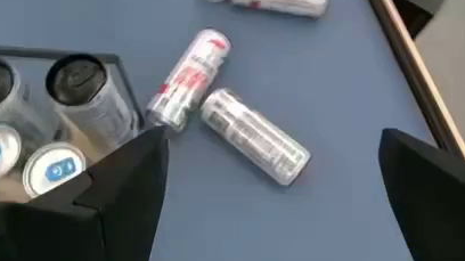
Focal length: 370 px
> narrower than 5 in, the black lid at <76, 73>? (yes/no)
Yes
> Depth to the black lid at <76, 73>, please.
32.9 cm or so.
